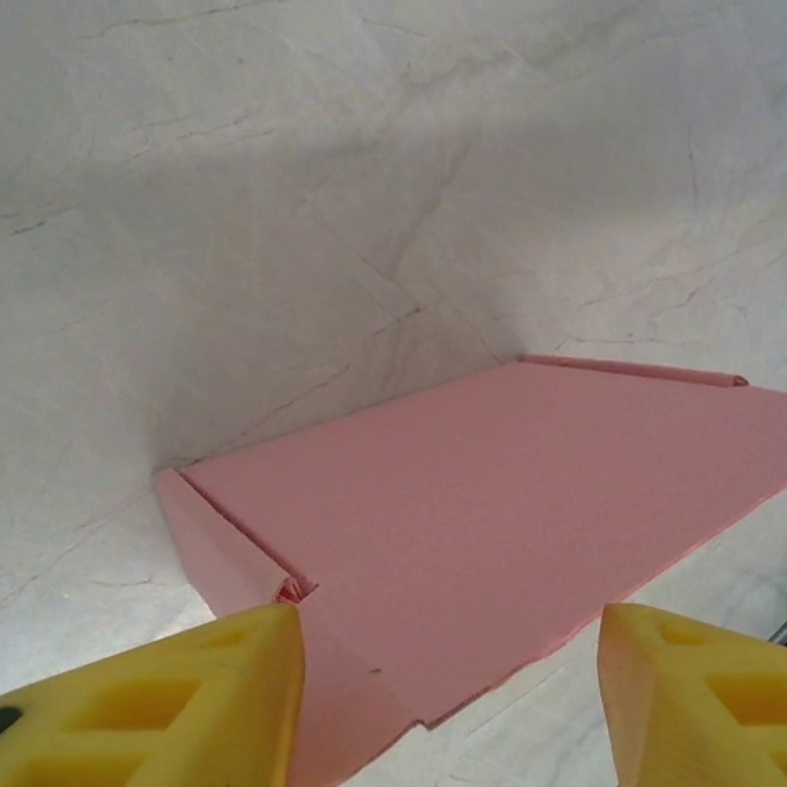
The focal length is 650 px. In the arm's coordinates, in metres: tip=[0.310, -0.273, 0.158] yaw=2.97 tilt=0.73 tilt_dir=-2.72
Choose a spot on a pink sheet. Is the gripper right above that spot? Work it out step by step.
Pink sheet: at (451, 525)
Spot straight below the gripper: (336, 573)
Gap right in the picture ≈ 0.028 m
Gap up in the picture ≈ 0.004 m
Picture right, in the arm's axes = (cos(yaw), sin(yaw)) = (cos(2.97), sin(2.97)) = (-0.985, 0.171)
Picture up, in the arm's axes = (-sin(yaw), cos(yaw)) = (-0.171, -0.985)
Move = gap right * picture right + gap up * picture up = 0.028 * (-0.985, 0.171) + 0.004 * (-0.171, -0.985) = (-0.028, 0.001) m
Target = tip + move = (0.310, -0.273) + (-0.028, 0.001) = (0.282, -0.272) m
Distance to move = sqrt((-0.028)^2 + 0.001^2) = 0.028 m
Lined up (within 0.02 m)? 0.028 >= 0.02, so no
